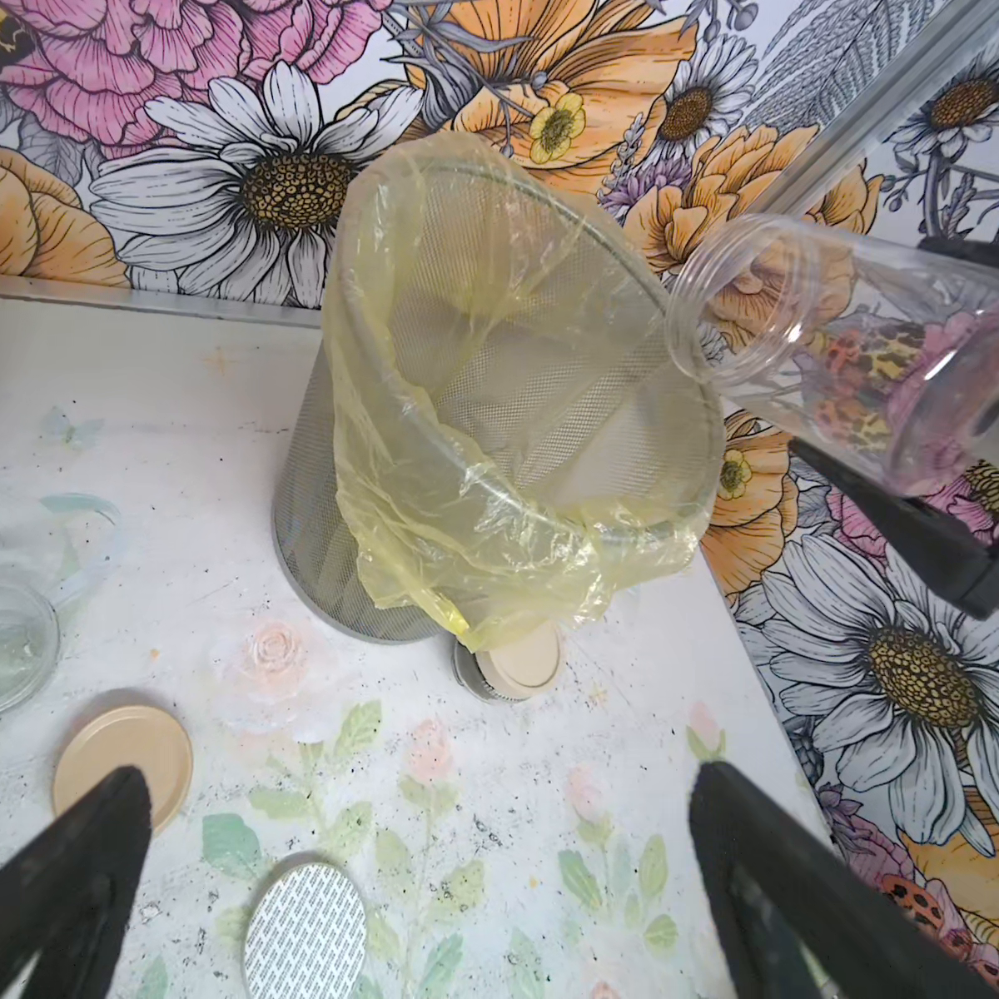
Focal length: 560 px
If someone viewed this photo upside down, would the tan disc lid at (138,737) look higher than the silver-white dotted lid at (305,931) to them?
no
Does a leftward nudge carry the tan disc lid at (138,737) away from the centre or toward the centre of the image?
away from the centre
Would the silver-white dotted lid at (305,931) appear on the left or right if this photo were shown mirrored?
right
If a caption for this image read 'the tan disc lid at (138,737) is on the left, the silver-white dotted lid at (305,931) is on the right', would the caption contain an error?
no
